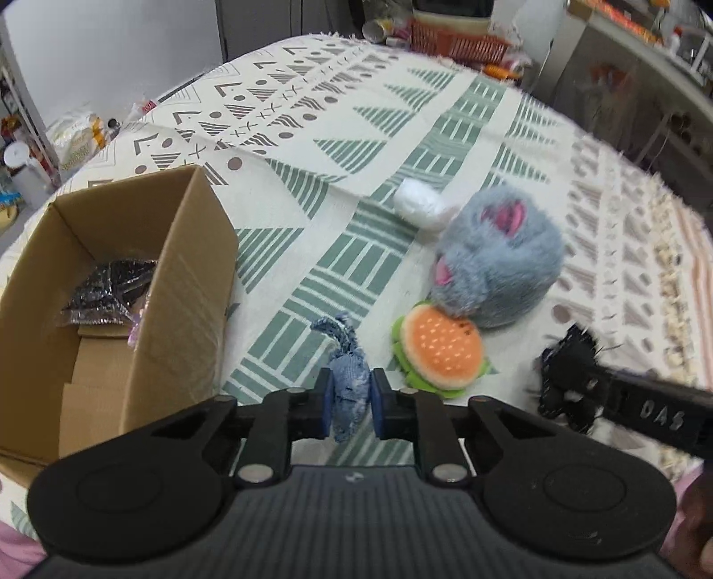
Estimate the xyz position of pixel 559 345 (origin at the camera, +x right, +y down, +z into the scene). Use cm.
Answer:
(13.8, 3.3, 18.9)

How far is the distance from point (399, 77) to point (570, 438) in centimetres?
51.1

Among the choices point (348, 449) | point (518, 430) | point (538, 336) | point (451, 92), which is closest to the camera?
point (518, 430)

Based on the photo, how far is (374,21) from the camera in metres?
0.58

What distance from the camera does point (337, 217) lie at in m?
0.28

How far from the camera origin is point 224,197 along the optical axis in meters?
0.29

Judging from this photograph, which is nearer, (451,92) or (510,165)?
(510,165)

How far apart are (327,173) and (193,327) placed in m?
0.20

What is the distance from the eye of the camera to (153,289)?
5.08 inches

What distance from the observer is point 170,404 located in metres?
0.13

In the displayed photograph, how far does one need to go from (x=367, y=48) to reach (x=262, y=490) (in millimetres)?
634

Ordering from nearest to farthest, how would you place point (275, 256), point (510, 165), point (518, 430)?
point (518, 430) → point (275, 256) → point (510, 165)

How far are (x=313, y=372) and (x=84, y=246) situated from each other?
0.768 ft

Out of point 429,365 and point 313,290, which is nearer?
point 429,365

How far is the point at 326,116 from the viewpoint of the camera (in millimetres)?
361

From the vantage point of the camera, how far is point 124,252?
0.23 m

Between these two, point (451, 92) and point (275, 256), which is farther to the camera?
point (451, 92)

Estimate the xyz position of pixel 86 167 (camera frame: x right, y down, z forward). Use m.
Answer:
(-0.371, -0.179, 0.323)

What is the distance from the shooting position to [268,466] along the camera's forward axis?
0.06 metres

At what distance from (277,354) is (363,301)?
0.234ft

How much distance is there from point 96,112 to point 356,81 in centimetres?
116.9

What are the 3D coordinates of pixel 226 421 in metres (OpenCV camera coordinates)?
(-0.035, 0.035, 0.083)

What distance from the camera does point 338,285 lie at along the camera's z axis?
244mm
